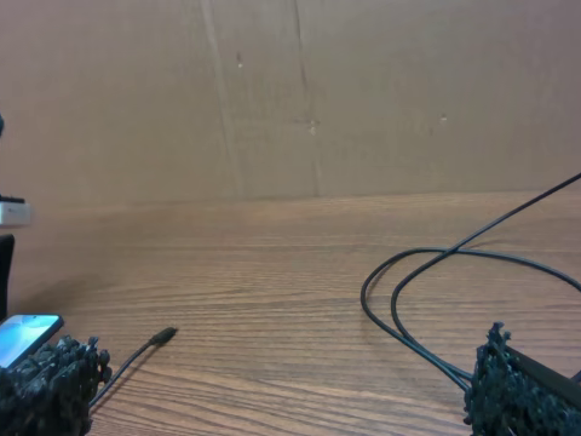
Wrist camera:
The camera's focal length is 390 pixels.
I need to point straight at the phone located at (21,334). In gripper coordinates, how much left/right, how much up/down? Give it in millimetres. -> 292 millimetres to the left / 221 millimetres down.
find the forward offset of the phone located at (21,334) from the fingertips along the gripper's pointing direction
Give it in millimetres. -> Around 257 millimetres.
